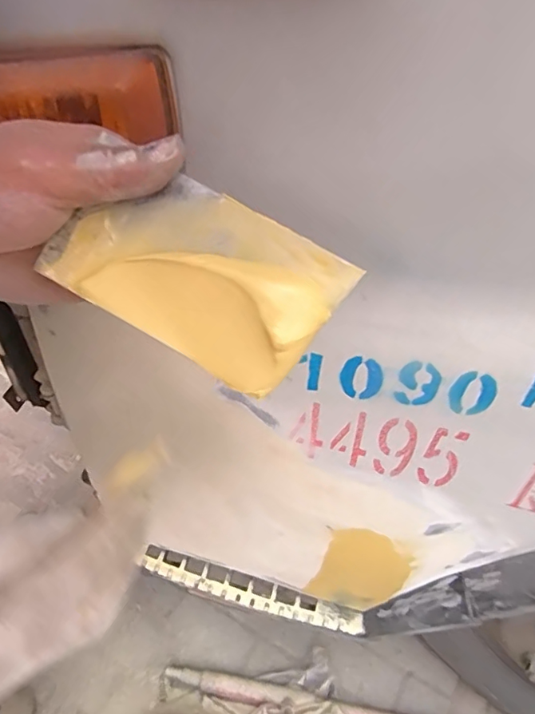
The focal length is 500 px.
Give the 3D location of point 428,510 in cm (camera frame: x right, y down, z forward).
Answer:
(14.7, 14.1, 46.1)

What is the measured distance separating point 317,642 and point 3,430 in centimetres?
97.4

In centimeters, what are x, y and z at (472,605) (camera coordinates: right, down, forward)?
(21.2, 25.7, 51.9)

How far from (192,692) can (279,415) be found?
85.9cm

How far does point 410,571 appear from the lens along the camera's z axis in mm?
541

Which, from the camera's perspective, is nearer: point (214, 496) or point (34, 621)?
point (34, 621)

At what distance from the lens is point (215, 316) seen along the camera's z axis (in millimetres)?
227

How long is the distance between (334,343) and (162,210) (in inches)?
6.56

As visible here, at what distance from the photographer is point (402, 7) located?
0.229 metres

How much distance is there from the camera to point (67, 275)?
0.802 ft

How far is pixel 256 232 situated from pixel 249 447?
0.902ft

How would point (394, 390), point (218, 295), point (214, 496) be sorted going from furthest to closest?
point (214, 496) → point (394, 390) → point (218, 295)

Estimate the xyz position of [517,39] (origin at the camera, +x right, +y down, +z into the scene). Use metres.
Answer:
(0.109, -0.138, 0.218)

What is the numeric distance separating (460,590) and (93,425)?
0.427 meters

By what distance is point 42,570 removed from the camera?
0.241 metres

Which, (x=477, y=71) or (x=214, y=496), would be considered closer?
(x=477, y=71)

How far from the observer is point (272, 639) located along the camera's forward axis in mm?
1083

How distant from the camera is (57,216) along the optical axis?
0.231 meters

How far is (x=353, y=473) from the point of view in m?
0.454

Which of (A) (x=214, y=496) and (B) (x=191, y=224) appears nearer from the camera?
(B) (x=191, y=224)

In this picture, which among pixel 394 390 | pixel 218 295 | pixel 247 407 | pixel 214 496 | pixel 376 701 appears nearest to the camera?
pixel 218 295

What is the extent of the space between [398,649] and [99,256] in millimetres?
1102

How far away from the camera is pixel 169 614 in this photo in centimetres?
114.3
